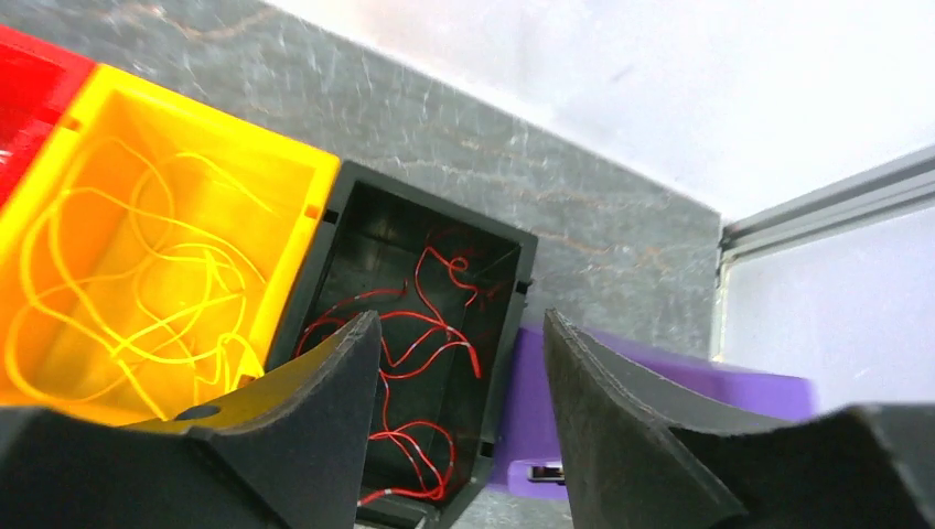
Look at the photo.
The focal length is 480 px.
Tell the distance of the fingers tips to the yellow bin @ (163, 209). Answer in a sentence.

That's about 23.6 centimetres.

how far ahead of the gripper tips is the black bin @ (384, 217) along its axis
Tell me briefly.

Around 12.5 centimetres to go.

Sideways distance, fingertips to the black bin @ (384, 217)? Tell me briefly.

About 4.8 centimetres to the left, I think.

